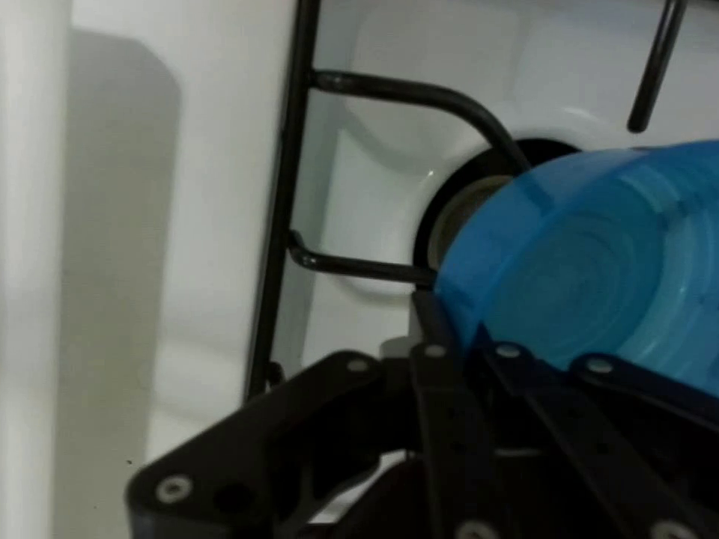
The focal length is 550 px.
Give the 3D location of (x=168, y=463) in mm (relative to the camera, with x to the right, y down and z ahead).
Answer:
(-31, 32, 89)

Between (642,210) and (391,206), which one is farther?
(391,206)

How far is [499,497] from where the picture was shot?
0.076 m

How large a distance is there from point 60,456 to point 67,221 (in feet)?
0.316

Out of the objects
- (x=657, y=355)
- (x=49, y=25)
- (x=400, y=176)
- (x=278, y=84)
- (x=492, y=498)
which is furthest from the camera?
(x=400, y=176)

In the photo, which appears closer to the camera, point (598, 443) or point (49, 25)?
point (598, 443)

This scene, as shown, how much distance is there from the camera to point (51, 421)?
16.9cm

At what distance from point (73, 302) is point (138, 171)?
0.176 ft

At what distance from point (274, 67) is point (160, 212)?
0.209 ft

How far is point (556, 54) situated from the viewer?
223mm

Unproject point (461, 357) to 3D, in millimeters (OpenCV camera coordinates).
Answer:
(25, 21, 134)

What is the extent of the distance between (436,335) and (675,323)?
0.386ft

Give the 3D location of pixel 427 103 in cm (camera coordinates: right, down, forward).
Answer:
(2.1, -5.2, 17.2)

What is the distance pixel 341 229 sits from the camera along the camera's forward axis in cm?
23.4

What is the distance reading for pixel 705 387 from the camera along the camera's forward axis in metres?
0.198

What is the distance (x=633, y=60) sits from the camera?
231mm

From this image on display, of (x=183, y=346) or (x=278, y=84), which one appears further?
(x=183, y=346)

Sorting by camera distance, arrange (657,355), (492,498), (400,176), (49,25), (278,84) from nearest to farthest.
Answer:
(492,498) → (49,25) → (278,84) → (657,355) → (400,176)

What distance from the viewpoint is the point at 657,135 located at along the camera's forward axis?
9.74 inches

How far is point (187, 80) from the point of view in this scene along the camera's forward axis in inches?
7.03

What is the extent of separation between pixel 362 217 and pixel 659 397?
145 millimetres

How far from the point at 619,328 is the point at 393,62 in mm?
132

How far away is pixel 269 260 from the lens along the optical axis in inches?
8.21
